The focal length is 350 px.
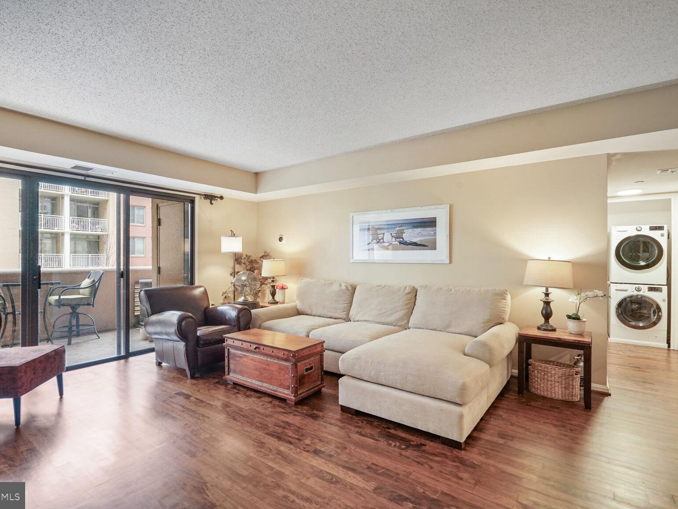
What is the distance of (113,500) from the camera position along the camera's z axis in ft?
5.57

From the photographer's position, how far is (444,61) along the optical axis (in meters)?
2.19

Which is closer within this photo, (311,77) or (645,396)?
(311,77)

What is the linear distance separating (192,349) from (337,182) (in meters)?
2.55

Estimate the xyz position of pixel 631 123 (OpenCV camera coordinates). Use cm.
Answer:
(219, -98, 275)

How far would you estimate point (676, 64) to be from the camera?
231 cm

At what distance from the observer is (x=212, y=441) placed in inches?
89.5

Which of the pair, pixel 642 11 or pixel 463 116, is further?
pixel 463 116

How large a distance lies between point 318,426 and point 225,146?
3.00 m

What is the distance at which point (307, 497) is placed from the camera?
176 cm

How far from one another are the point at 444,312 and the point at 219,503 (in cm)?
256

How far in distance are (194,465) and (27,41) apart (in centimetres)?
257

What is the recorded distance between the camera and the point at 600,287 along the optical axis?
324 cm

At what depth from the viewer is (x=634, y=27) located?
191 centimetres

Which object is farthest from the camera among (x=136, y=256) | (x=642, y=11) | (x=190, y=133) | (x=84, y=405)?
(x=136, y=256)

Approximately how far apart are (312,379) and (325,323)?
100cm

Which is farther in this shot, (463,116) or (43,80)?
(463,116)

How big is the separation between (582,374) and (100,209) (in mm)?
5316

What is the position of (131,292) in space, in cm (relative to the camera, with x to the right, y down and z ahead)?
(-259, 47, 427)

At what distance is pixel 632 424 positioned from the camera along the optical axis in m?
2.63

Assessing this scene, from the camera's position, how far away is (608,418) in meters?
2.73

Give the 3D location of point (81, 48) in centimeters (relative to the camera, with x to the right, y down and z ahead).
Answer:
(-148, -118, 196)

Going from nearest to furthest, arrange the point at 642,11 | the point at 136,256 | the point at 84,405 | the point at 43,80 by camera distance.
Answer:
the point at 642,11, the point at 43,80, the point at 84,405, the point at 136,256
